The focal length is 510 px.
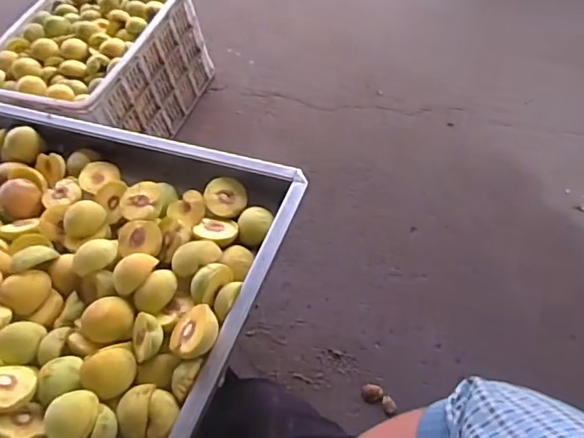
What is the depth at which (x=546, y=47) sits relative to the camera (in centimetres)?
153.4

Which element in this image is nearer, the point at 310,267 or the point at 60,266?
the point at 60,266

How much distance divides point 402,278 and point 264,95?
2.283 feet

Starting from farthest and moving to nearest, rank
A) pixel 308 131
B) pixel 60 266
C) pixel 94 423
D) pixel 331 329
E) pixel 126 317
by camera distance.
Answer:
pixel 308 131 → pixel 331 329 → pixel 60 266 → pixel 126 317 → pixel 94 423

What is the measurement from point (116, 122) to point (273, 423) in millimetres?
887

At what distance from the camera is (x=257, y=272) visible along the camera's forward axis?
2.184ft

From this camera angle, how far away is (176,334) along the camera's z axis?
62.4 cm

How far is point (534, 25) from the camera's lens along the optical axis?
5.357 ft

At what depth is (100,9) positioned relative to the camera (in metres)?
1.425

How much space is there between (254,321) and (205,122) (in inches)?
25.48

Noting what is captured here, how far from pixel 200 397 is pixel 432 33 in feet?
4.931

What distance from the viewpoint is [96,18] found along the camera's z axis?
4.594 feet

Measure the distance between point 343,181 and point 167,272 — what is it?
0.759 metres

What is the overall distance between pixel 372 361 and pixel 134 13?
3.478ft

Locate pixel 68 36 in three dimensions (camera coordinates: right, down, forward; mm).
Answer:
(-553, -452, 1357)

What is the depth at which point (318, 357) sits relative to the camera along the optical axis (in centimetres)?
106.1

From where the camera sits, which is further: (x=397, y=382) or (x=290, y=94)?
(x=290, y=94)

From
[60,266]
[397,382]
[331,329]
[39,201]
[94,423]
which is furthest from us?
[331,329]

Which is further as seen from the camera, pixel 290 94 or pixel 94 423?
pixel 290 94

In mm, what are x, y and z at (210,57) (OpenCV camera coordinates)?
(-254, -507, 1680)

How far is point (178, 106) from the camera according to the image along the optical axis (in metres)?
1.505

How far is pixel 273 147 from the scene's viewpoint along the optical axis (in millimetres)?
1400

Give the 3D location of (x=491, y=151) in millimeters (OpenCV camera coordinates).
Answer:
(526, -179, 1327)
